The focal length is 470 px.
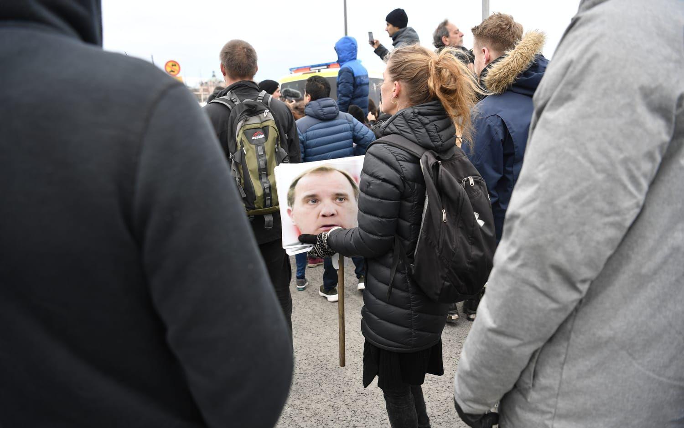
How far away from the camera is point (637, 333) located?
1.05 metres

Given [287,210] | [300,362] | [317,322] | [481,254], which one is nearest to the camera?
[481,254]

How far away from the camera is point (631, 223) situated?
1.02 metres

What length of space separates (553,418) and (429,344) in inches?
42.7

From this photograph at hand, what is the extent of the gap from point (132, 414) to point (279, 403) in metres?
0.26

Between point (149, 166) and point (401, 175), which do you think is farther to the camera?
point (401, 175)

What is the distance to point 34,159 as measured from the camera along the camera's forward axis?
28.5 inches

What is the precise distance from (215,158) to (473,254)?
4.85 ft

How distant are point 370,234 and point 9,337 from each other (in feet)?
4.93

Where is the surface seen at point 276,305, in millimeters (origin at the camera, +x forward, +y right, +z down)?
(888, -125, 174)

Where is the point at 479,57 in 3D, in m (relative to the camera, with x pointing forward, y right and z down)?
(3.46, 1.03, -1.17)

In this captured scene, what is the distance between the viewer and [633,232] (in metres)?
1.03

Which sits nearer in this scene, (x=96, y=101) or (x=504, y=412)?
(x=96, y=101)

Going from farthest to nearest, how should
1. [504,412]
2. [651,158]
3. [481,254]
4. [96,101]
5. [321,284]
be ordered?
[321,284], [481,254], [504,412], [651,158], [96,101]

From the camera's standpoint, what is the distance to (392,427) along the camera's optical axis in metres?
2.36

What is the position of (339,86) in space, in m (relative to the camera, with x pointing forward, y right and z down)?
(6.01, -0.04, -1.64)

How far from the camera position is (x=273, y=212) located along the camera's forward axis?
10.1ft

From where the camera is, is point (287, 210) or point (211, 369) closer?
point (211, 369)

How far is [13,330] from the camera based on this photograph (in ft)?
2.59

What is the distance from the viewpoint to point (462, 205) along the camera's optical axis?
1998 mm

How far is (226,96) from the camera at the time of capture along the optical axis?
312 cm

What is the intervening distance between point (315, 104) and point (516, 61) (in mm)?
2007

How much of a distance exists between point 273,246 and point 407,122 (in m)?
1.43
